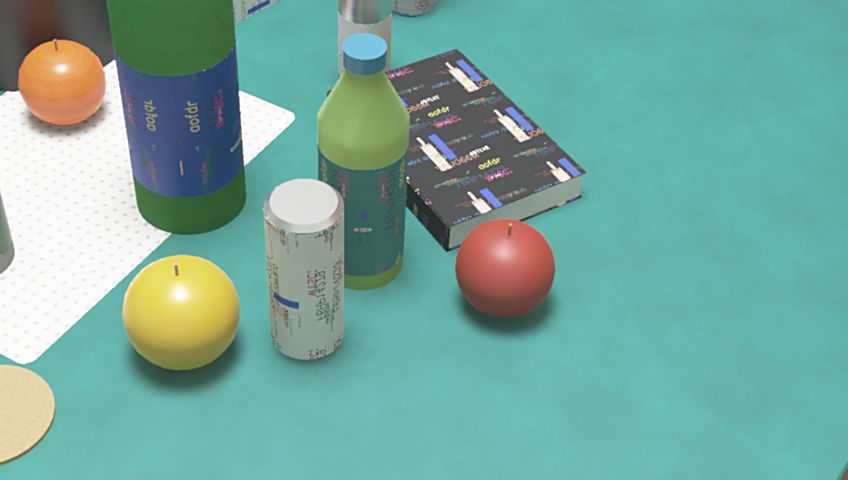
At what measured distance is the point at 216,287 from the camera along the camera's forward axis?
88.5 cm

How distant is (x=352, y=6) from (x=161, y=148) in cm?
22.9

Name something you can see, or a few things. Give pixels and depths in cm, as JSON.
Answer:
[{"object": "bottle", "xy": [366, 162], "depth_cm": 89.3}]

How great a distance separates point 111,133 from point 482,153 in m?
0.318

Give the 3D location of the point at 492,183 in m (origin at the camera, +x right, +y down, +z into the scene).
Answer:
(0.055, -0.045, 1.035)

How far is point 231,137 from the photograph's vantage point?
3.209 feet

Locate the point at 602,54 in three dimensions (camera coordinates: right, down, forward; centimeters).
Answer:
(16.8, -17.5, 121.7)

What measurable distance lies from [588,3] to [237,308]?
554 millimetres

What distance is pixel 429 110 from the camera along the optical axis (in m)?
1.100

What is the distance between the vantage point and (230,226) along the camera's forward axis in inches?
40.40

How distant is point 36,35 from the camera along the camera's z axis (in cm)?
110.1

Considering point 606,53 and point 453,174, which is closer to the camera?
point 453,174

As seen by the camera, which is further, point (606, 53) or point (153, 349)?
point (606, 53)

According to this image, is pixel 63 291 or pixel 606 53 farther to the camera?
pixel 606 53

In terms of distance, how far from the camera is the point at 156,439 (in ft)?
2.865

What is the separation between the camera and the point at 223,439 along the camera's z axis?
2.873 feet

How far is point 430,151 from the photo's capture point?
3.480 feet

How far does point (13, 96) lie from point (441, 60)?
378 mm
